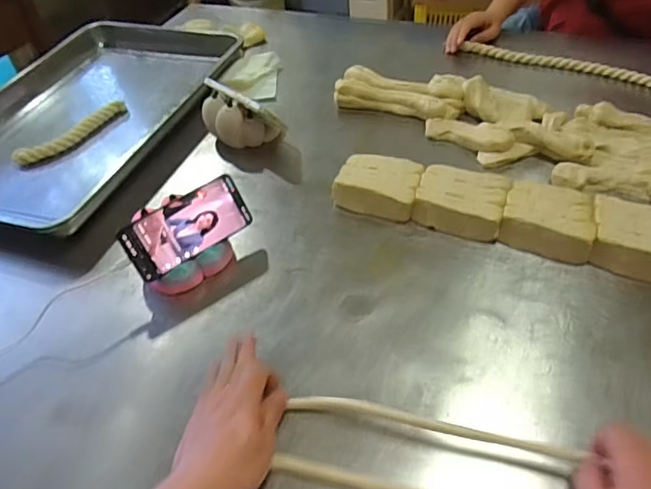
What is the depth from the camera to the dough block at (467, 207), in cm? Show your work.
Opposite edges: (416, 189), (502, 212)
True size across the view ≈ 12.2 cm
Size in pixels = √((502 - 416)² + (212 - 189)²) = 89 px
Focal length ≈ 510 px
Distance = focal length · true size / size in pixels = 510 · 12.2 / 89 = 69.9 cm
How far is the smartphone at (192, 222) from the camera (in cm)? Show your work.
Opposite edges: (128, 258), (239, 193)
True size across the view ≈ 16.6 cm
Size in pixels = √((239 - 128)² + (258 - 193)²) = 129 px
Distance = focal length · true size / size in pixels = 510 · 16.6 / 129 = 65.6 cm
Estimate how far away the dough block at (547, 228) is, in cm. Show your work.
Opposite edges: (504, 210), (596, 232)
True size across the view ≈ 12.3 cm
Size in pixels = √((596 - 504)² + (232 - 210)²) = 95 px
Distance = focal length · true size / size in pixels = 510 · 12.3 / 95 = 66.0 cm
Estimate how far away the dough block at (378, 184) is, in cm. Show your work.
Opposite edges: (333, 181), (415, 198)
True size across the view ≈ 12.1 cm
Size in pixels = √((415 - 333)² + (198 - 181)²) = 84 px
Distance = focal length · true size / size in pixels = 510 · 12.1 / 84 = 73.5 cm
